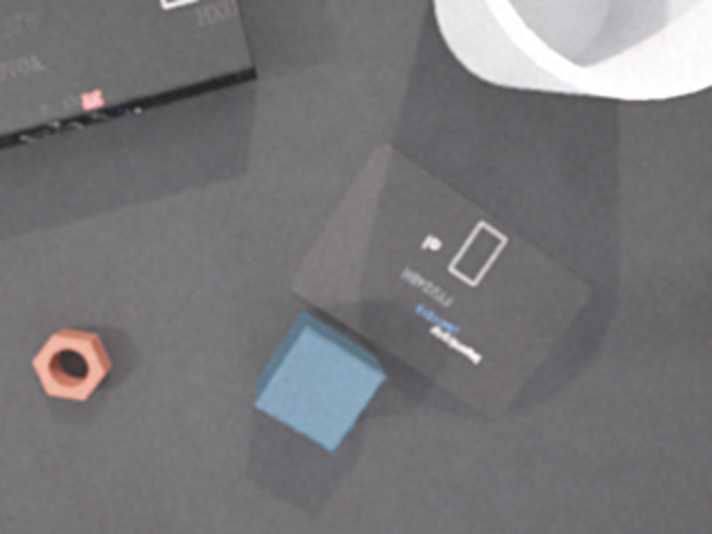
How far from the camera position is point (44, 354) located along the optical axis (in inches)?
8.13

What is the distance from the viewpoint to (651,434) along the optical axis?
0.800ft

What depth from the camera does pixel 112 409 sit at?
0.725 feet

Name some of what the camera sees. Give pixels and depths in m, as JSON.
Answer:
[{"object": "block", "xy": [318, 382], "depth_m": 0.199}, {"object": "nut", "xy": [62, 379], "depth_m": 0.213}]

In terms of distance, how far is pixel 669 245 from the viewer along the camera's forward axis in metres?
0.237

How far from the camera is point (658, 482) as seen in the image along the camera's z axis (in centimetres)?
24.7

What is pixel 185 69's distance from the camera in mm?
190

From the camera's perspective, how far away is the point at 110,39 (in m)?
0.187

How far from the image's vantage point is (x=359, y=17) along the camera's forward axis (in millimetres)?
218
